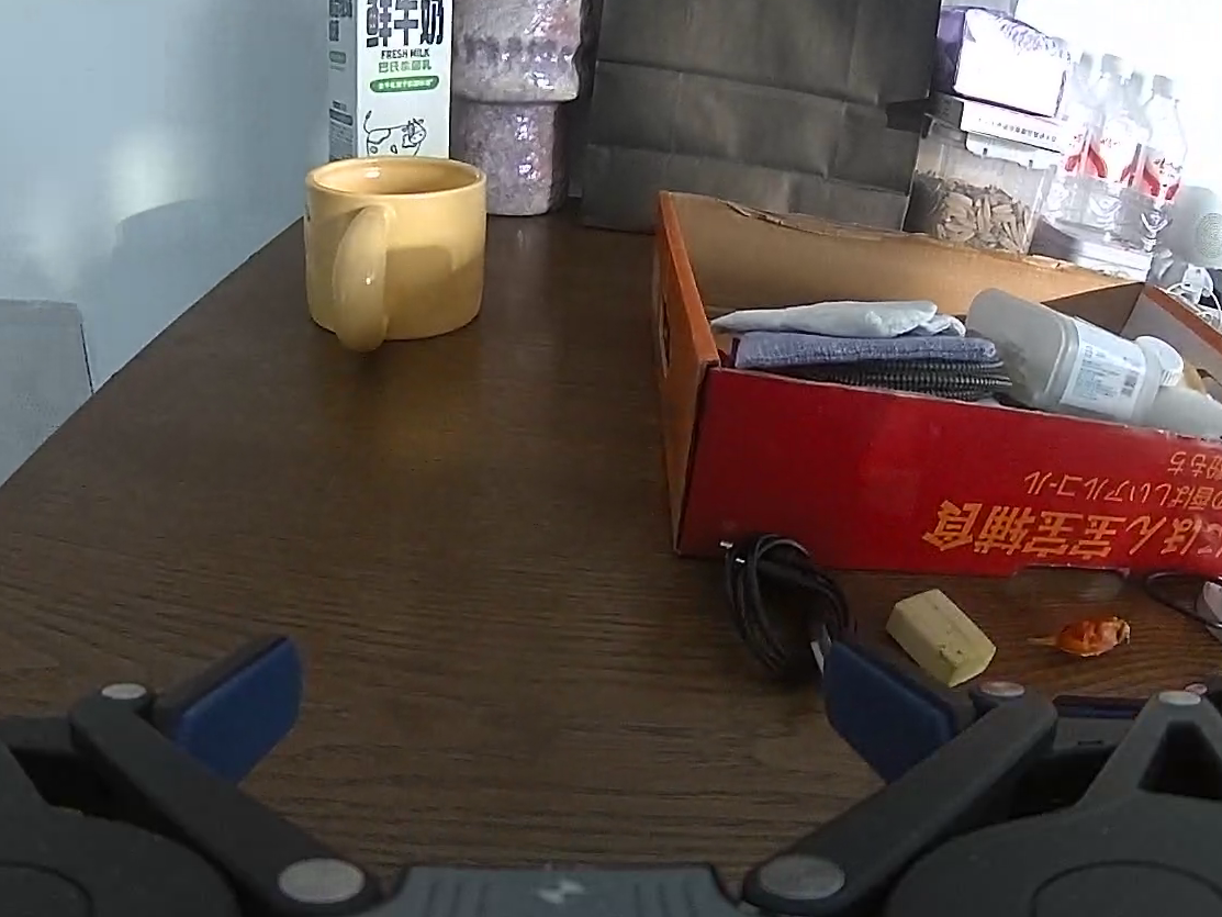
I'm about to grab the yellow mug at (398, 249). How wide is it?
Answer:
roughly 9.1 centimetres
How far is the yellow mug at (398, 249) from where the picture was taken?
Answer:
Around 37.7 centimetres.
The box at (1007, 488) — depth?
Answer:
The camera is 24.7 centimetres from the box at (1007, 488).
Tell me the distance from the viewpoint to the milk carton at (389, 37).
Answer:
The depth is 50.2 centimetres.
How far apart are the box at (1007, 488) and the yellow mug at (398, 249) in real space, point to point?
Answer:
Looks like 28.3 centimetres.
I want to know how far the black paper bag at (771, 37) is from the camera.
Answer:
Around 54.4 centimetres.
